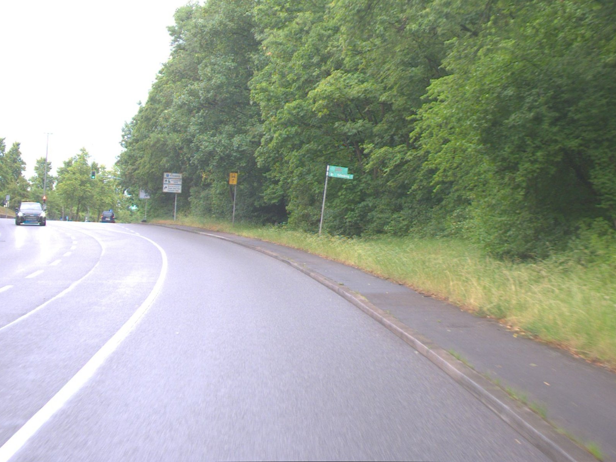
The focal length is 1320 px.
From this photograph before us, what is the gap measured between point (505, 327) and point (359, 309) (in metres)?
3.95

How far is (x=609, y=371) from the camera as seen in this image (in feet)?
38.9

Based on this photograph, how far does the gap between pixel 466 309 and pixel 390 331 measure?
109 inches

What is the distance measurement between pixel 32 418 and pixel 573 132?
16193 millimetres

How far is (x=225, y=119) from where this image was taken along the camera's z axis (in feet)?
243

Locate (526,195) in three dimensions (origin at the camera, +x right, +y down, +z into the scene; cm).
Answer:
(462, -75, 2781)

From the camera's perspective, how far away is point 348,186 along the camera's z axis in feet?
160

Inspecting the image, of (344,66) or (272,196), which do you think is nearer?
(344,66)

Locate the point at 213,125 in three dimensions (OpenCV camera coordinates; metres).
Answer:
(-5.20, -5.75, 72.28)

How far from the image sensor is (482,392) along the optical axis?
35.4 feet

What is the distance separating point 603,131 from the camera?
23776 mm

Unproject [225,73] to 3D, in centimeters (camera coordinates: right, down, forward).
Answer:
(-447, -852, 7172)

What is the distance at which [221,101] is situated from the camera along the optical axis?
244 feet

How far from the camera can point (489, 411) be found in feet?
33.3

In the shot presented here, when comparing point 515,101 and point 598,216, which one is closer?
point 515,101

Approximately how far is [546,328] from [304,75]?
116 feet

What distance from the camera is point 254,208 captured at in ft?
244

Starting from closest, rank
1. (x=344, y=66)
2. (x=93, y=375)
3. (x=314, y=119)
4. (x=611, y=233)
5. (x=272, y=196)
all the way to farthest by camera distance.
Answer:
(x=93, y=375) < (x=611, y=233) < (x=344, y=66) < (x=314, y=119) < (x=272, y=196)

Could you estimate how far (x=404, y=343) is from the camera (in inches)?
589

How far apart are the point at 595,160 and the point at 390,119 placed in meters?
19.3

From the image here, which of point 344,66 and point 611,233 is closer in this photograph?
point 611,233

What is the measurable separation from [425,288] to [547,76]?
4.73 metres

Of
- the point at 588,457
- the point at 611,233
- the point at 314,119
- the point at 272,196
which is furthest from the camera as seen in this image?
the point at 272,196
